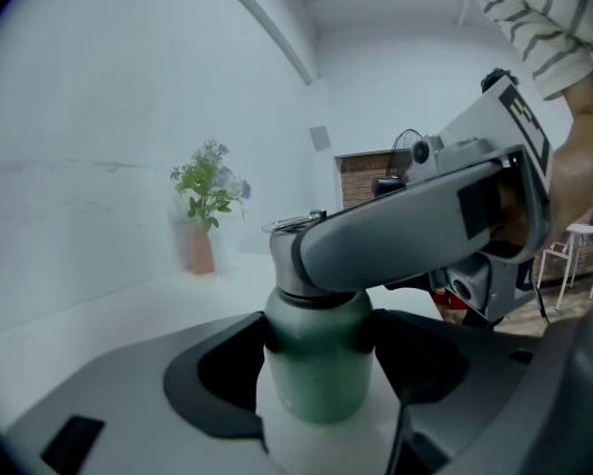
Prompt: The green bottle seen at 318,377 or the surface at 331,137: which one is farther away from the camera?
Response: surface at 331,137

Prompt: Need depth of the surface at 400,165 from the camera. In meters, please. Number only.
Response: 1.232

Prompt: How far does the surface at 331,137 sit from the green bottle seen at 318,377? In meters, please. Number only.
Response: 1.680

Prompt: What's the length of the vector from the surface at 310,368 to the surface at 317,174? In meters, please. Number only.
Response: 1.540

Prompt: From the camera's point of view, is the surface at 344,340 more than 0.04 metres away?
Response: yes

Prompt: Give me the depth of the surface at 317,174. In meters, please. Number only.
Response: 1.467

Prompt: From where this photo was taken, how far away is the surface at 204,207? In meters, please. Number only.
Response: 0.365

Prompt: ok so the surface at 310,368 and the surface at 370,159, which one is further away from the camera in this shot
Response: surface at 370,159

